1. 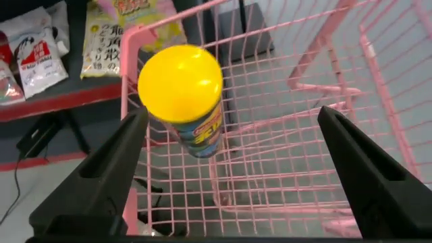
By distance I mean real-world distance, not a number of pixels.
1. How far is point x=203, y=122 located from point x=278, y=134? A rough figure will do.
0.79 meters.
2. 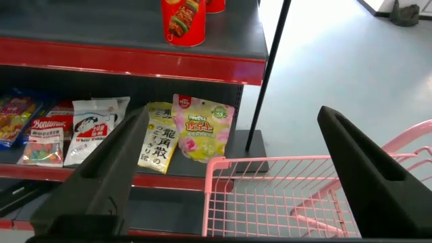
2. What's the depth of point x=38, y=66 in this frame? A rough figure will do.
0.35 meters.
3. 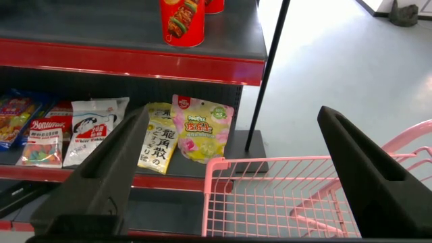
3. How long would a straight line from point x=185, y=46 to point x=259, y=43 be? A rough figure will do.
0.12 meters.
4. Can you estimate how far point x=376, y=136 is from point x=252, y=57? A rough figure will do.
1.65 meters.
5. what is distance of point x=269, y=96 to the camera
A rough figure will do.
1.79 meters.
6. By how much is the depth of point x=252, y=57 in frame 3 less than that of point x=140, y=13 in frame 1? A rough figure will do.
0.13 meters.
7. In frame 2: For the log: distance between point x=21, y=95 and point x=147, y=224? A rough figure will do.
0.67 meters.
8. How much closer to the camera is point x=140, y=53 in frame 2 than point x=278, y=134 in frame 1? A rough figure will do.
0.60 meters.
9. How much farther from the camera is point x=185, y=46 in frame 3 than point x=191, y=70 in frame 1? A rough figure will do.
0.16 meters.
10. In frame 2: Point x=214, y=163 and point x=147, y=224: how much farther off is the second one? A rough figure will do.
0.48 meters.
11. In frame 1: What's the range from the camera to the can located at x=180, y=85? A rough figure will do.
0.17 meters.
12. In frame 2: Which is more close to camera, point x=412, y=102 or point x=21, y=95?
Point x=21, y=95.
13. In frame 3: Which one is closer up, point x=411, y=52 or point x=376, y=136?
Point x=376, y=136.
